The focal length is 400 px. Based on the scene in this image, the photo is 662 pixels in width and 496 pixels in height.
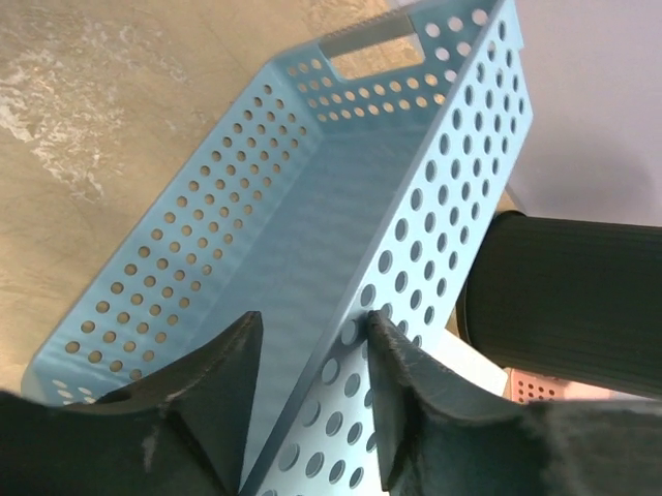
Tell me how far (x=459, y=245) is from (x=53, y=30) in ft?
0.882

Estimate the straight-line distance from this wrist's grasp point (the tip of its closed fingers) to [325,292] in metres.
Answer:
0.097

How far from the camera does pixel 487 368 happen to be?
43.2 centimetres

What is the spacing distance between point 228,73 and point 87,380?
23.9 cm

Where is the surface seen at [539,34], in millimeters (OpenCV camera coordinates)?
(207, -221, 405)

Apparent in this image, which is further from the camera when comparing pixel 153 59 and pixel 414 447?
pixel 153 59

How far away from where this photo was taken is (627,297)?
40.6 centimetres

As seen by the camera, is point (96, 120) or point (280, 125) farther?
point (280, 125)

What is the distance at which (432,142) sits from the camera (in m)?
0.160

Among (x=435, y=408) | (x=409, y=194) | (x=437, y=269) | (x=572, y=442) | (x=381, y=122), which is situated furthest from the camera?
(x=381, y=122)

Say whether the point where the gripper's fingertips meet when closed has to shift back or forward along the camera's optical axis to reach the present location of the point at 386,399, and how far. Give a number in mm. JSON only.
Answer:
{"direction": "back", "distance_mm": 47}

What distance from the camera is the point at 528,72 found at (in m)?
0.450

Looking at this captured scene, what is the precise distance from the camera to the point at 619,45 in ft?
1.254

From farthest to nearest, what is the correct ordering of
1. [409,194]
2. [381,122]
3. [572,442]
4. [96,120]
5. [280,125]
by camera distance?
[280,125] → [381,122] → [96,120] → [409,194] → [572,442]

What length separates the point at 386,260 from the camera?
152 millimetres

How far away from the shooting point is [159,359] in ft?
0.900

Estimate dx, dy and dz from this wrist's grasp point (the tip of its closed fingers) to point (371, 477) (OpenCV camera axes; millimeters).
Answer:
(23, 70, 20)

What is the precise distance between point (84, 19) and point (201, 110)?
86 millimetres

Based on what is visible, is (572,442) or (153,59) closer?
(572,442)

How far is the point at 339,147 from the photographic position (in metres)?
0.327

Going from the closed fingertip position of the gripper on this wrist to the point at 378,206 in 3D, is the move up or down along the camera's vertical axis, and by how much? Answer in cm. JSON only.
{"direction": "up", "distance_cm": 5.5}

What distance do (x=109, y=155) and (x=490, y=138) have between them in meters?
0.236

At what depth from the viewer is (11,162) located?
0.232 m

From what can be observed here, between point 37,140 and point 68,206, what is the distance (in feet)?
0.137

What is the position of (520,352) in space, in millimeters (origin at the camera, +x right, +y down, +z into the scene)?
(230, 126, 498)

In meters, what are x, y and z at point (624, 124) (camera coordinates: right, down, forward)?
(0.327, -0.145, 0.452)

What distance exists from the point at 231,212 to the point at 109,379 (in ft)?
0.457
